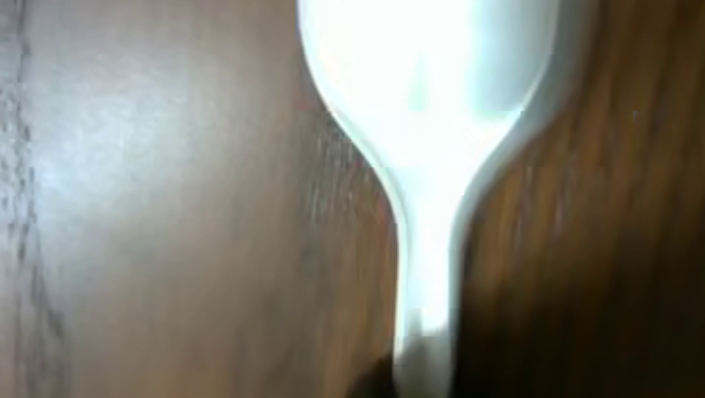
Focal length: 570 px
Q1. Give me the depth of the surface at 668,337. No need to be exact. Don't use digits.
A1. Nine centimetres.

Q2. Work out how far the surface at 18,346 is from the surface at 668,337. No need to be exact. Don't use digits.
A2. Eleven centimetres.

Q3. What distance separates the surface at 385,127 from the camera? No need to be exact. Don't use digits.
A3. Eight centimetres.

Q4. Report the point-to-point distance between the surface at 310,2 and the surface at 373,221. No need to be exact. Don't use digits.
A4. Three centimetres.

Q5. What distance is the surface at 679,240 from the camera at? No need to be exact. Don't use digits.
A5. Nine centimetres.

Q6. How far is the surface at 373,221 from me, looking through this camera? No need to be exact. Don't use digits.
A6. Nine centimetres.

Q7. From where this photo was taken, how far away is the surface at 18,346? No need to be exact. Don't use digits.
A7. Ten centimetres.

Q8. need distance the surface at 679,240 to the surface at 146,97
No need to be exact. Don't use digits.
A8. Nine centimetres.

